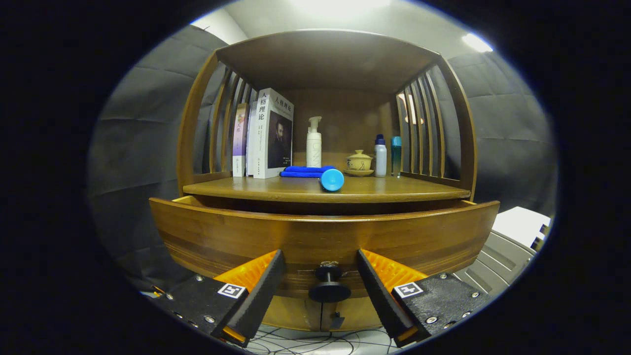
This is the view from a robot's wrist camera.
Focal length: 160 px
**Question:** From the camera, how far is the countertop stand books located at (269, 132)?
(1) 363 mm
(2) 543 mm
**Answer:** (1)

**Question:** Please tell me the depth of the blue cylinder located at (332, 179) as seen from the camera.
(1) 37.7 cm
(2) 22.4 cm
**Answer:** (2)

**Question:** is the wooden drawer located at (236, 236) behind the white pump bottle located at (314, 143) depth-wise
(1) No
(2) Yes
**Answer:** (1)

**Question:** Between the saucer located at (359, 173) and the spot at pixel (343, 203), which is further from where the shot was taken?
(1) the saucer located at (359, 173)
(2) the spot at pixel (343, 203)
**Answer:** (1)

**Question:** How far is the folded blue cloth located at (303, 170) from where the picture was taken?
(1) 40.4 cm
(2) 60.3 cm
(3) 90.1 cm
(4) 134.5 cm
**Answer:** (1)

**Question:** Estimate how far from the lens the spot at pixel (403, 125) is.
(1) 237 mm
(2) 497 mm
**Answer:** (2)

